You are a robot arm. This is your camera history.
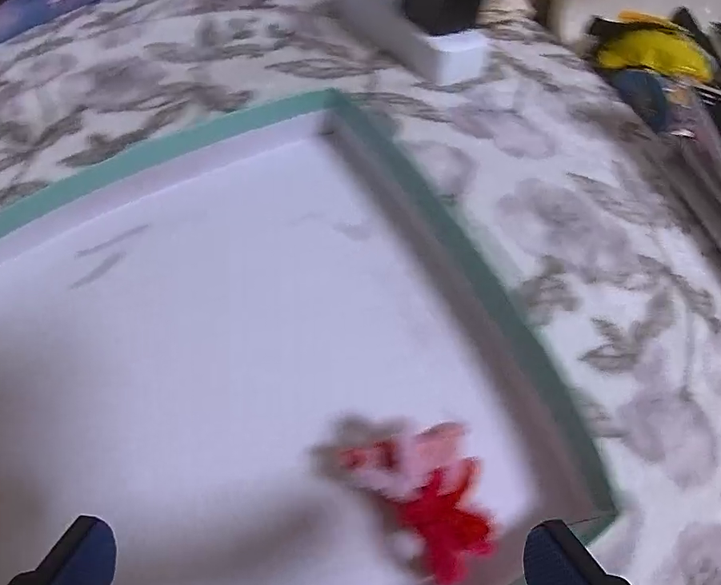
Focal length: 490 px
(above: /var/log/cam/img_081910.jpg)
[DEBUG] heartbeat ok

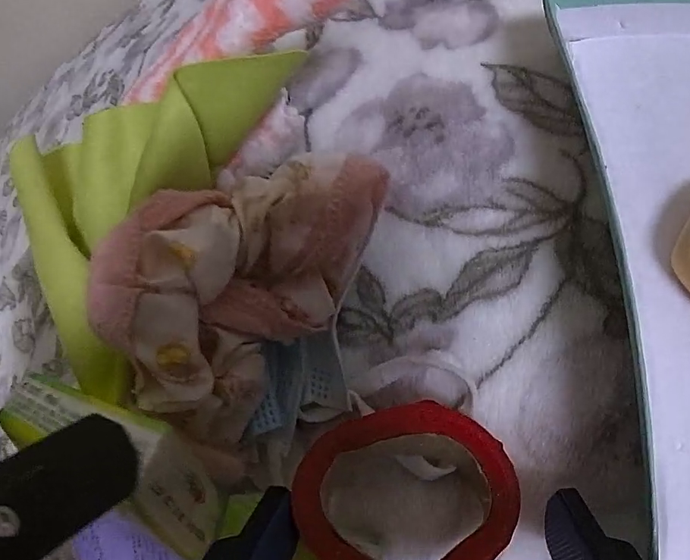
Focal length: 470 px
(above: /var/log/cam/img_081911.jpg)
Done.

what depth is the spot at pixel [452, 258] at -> 14.5 cm
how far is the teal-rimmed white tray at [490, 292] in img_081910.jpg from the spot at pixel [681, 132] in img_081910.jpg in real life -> 26.5 cm
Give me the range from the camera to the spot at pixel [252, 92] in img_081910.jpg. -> 27.3 cm
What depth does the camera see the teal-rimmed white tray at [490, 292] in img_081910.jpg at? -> 18.8 cm
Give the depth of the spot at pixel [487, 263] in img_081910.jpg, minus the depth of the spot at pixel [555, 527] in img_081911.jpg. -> 9.7 cm
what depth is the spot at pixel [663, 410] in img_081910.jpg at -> 19.4 cm
